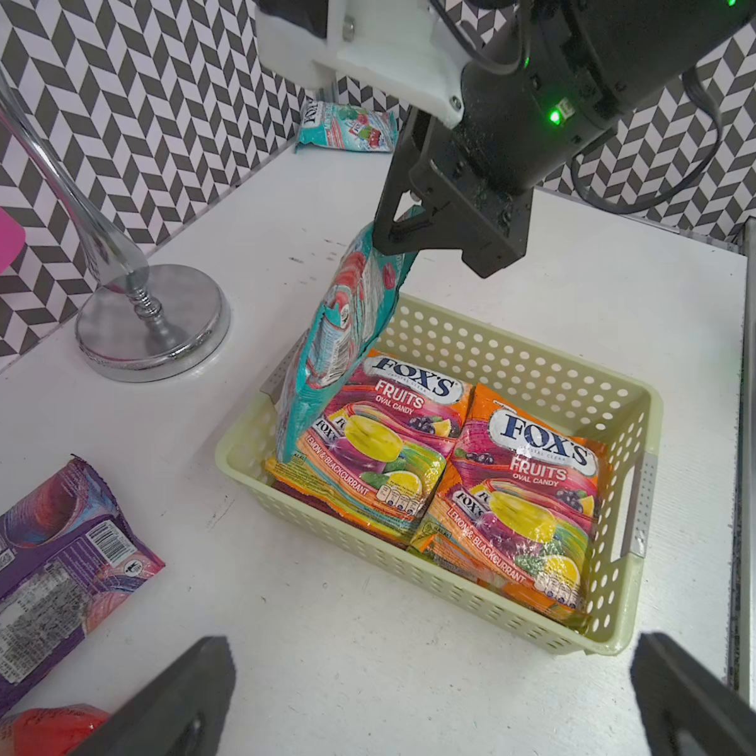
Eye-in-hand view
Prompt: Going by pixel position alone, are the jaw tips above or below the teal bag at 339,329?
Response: below

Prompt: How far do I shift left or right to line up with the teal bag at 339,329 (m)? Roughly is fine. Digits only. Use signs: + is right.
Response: -0.04

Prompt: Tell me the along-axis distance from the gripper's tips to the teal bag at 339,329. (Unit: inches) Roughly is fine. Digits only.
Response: 7

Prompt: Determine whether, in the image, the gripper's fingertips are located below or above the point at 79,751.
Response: above

